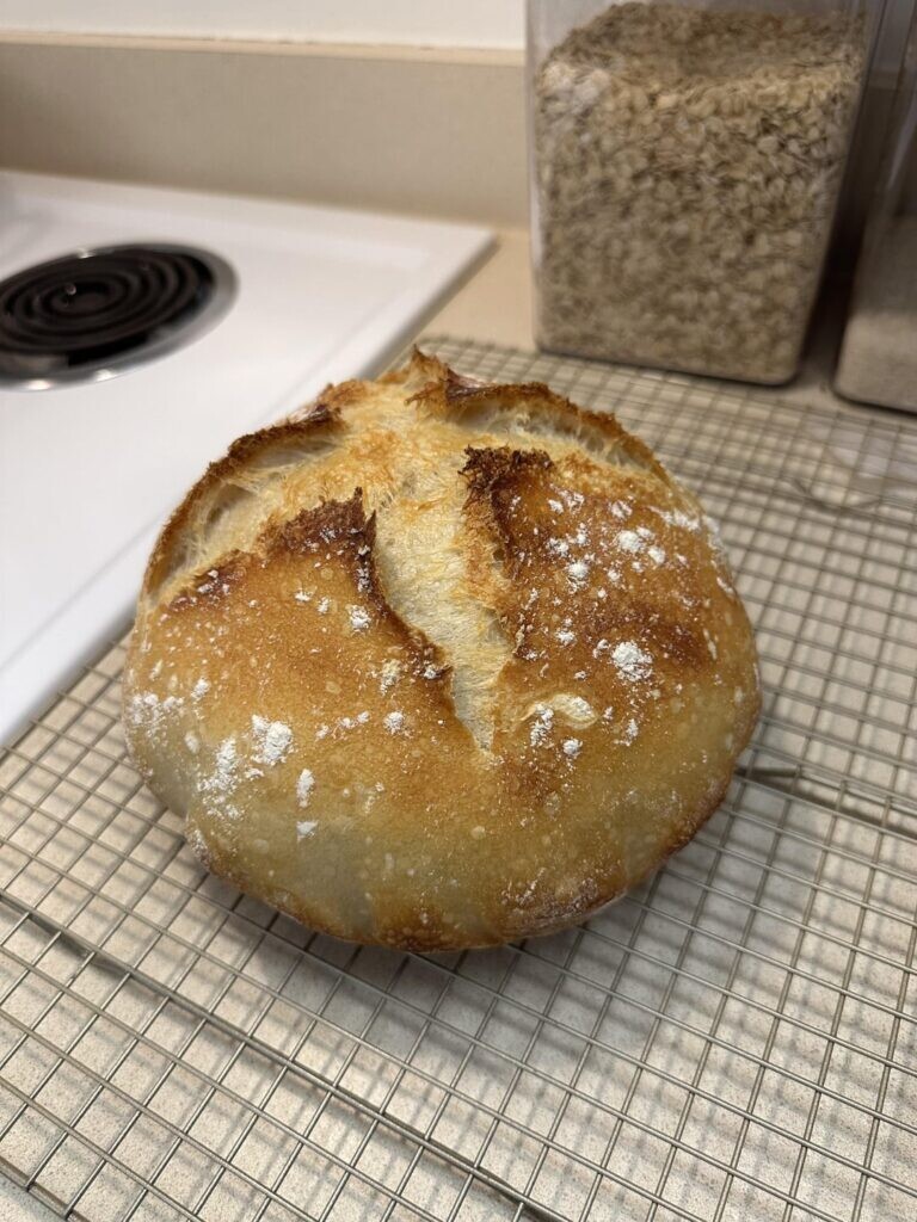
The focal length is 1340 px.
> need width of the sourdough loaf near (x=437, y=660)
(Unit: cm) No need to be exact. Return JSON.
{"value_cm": 20}
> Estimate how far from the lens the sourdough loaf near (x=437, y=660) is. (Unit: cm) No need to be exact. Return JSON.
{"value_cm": 42}
